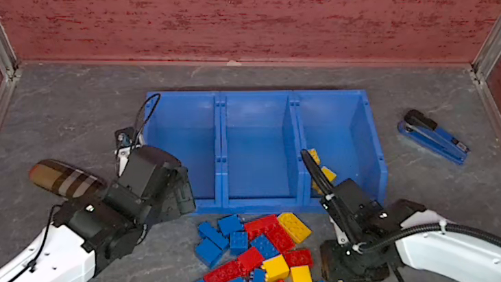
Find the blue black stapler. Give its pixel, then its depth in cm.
(422, 130), 107.6 cm
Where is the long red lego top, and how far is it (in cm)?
(271, 227), 94.5 cm
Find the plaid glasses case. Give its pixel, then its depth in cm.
(59, 178), 99.0 cm
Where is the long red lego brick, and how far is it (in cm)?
(253, 259), 91.2 cm
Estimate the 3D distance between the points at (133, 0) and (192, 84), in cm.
24.0
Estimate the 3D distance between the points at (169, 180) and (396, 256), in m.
0.309
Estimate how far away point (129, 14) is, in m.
1.155
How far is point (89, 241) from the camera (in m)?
0.540
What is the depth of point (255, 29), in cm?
117.9
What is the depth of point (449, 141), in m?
1.054
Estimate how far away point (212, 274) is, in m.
0.889
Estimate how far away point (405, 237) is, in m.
0.613
